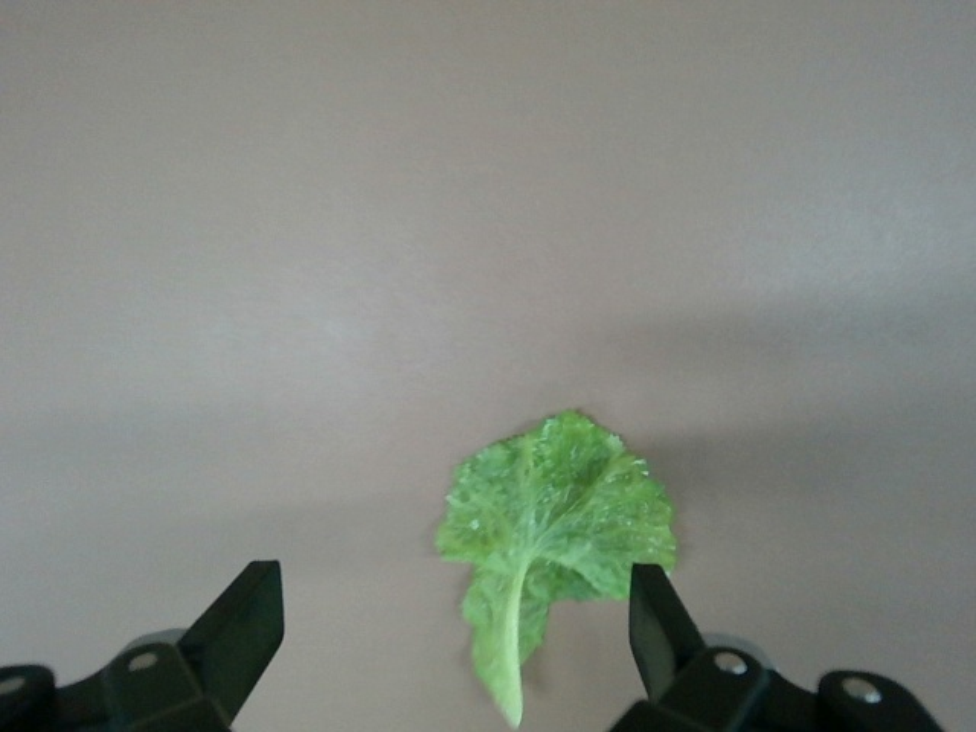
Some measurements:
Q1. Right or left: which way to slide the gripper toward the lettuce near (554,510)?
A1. I'd say right.

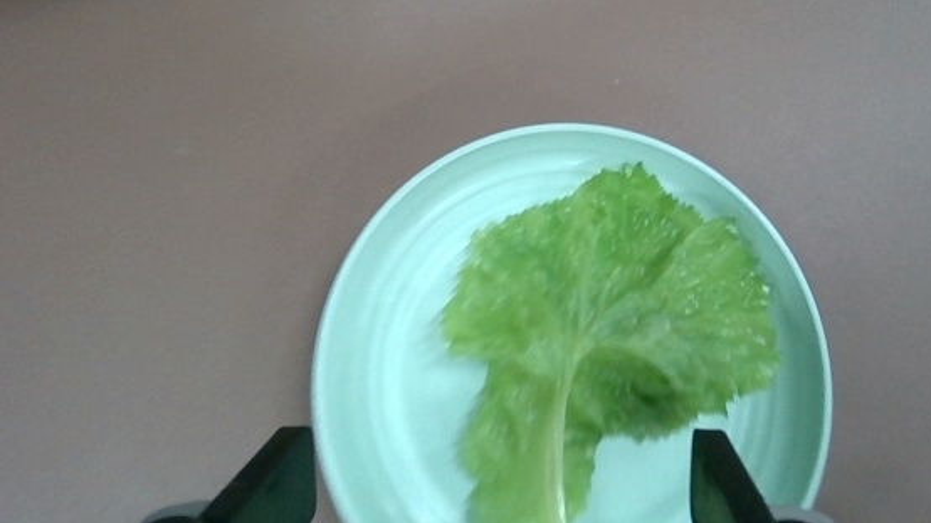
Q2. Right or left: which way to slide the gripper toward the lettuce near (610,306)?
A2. I'd say right.

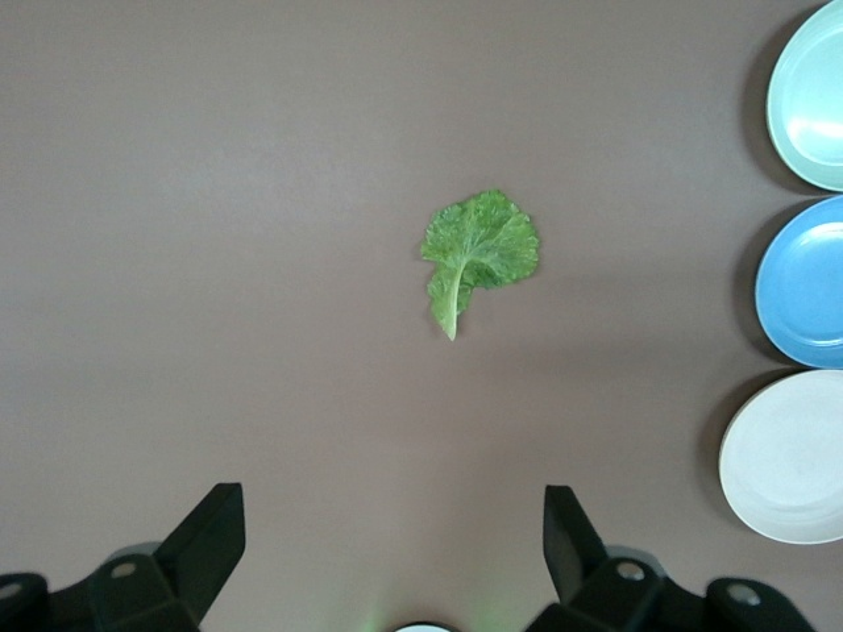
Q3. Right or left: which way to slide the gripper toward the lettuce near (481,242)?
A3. I'd say right.

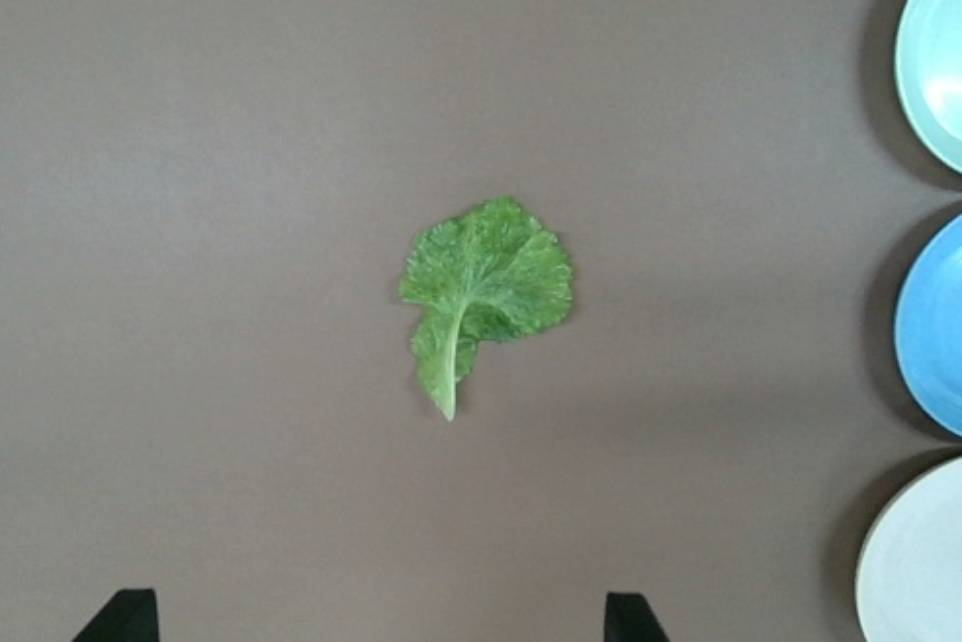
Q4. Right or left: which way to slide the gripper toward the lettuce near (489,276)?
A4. I'd say right.

